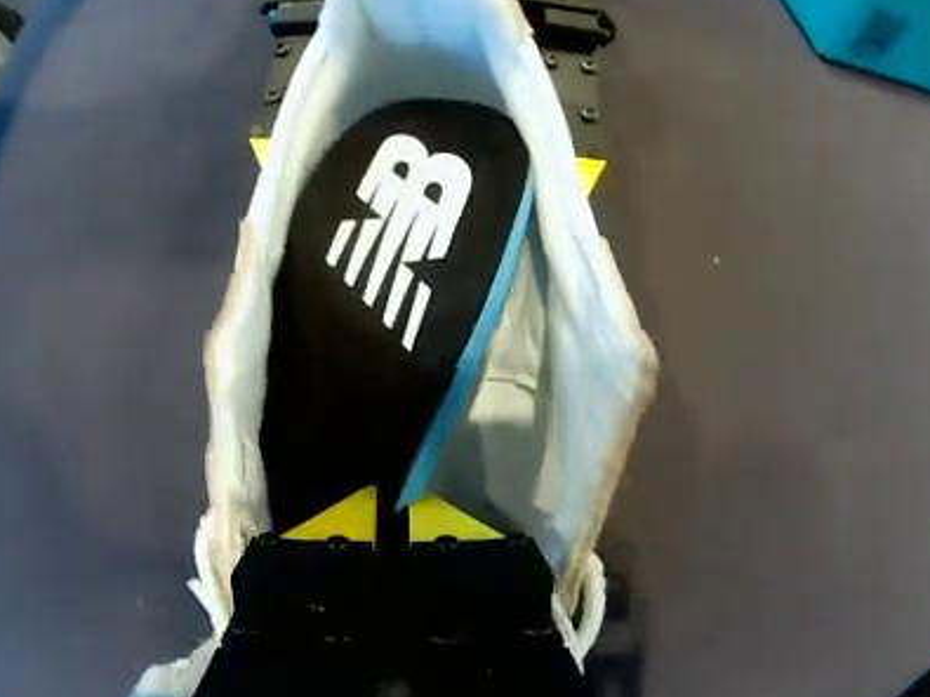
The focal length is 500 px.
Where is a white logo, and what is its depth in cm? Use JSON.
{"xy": [417, 191], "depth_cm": 11.3}
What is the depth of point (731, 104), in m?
0.201
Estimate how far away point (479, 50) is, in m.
0.116
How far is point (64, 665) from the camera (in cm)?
15.9
